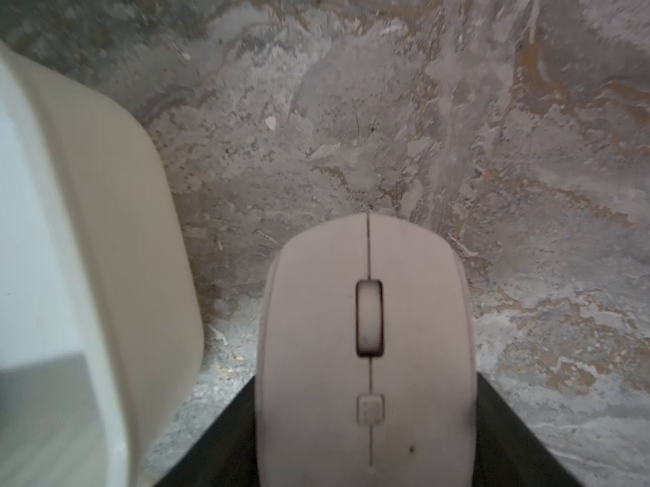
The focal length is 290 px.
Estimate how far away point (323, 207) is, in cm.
14.1
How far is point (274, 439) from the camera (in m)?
0.07
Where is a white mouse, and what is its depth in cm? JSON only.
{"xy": [369, 402], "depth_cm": 6.9}
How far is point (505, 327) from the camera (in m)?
0.15
